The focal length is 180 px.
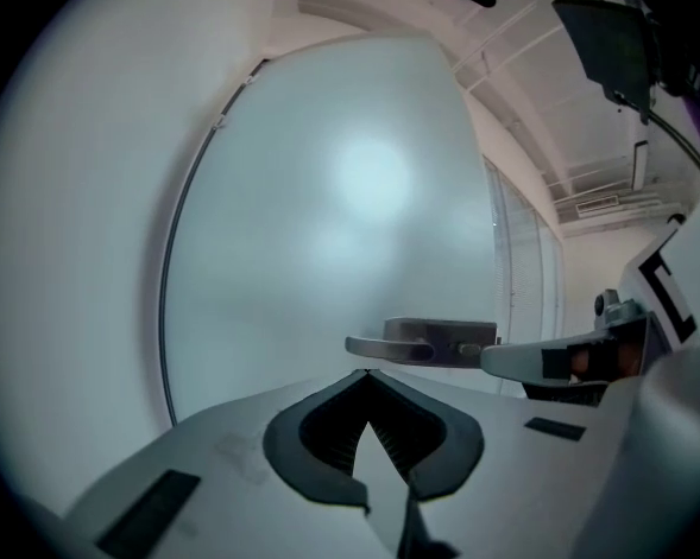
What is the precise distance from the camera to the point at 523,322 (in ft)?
3.81

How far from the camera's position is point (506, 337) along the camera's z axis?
43.32 inches

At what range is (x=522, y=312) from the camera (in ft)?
3.80

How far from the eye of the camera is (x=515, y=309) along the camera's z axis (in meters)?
1.13
